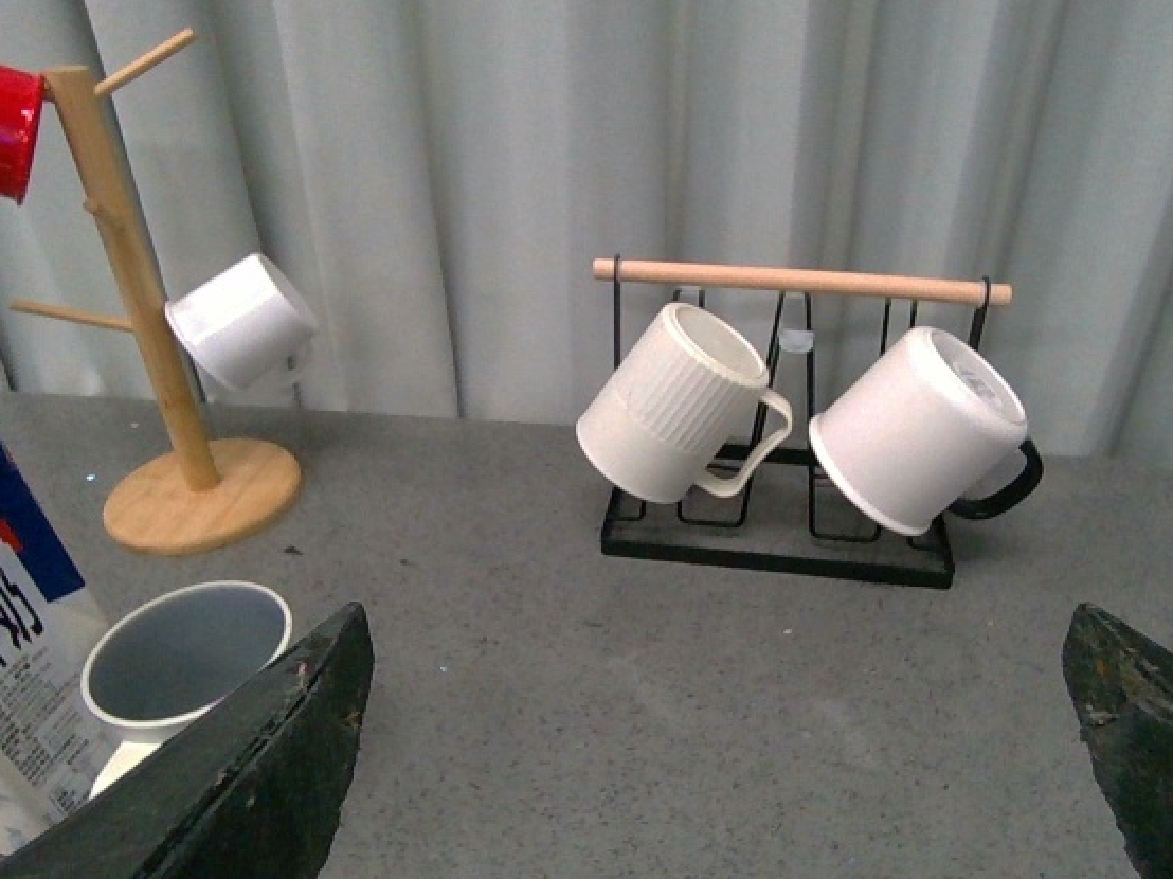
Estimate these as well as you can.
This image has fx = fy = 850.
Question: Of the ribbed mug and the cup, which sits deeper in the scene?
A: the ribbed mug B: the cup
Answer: A

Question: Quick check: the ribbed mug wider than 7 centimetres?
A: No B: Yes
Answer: B

